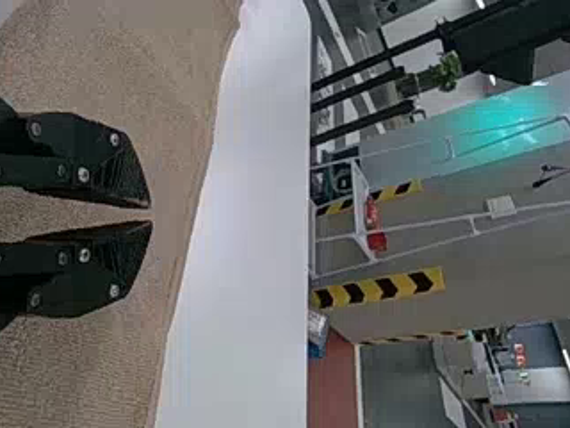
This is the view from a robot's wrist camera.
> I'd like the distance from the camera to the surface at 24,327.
0.6 ft
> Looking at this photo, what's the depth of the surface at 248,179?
1.4 ft
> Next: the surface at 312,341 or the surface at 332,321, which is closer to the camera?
The surface at 312,341
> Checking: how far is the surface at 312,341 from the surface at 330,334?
1.9 ft
